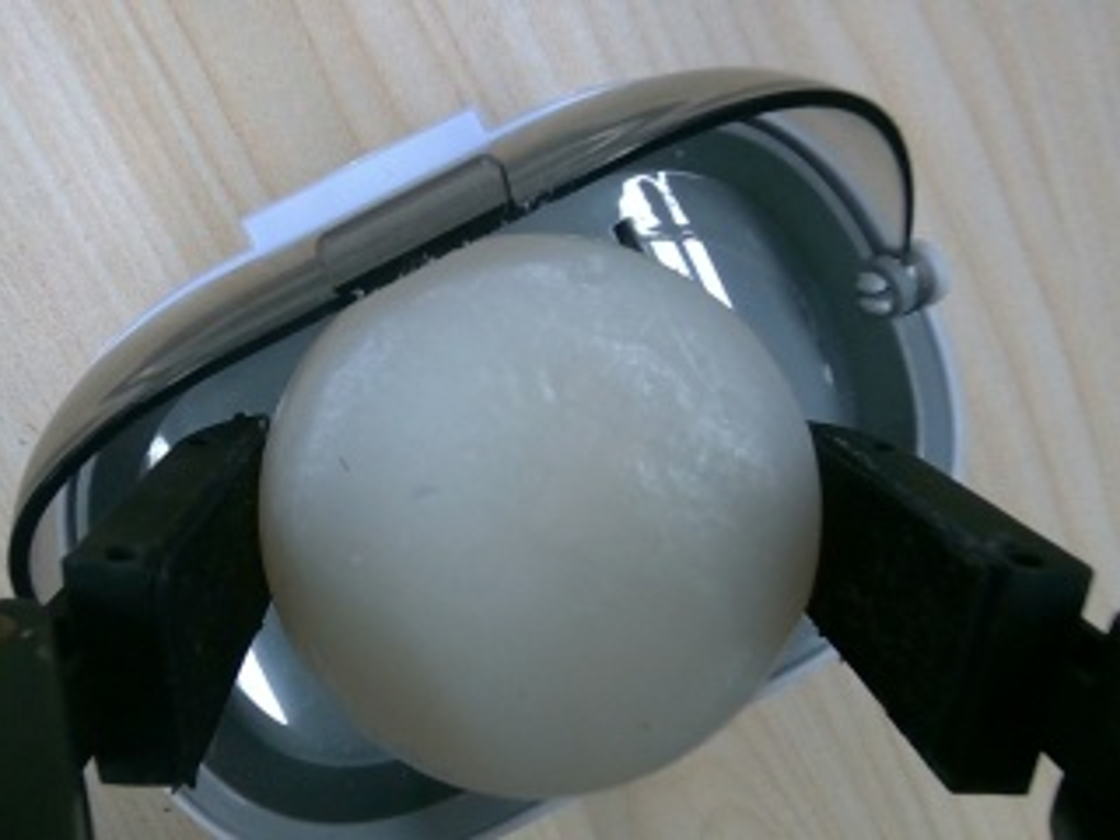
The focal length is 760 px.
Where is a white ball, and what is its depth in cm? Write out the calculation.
Location: (537, 509)
Edge pixels: (296, 639), (787, 393)
Size in the image = √((787 − 296)² + (639 − 393)²) = 549 px
Real size ≈ 5.9 cm
Distance = focal length × real size / size in the image = 760 × 5.9 / 549 = 8.2 cm
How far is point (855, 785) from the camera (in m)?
0.174
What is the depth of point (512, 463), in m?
0.077
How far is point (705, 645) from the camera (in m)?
0.081
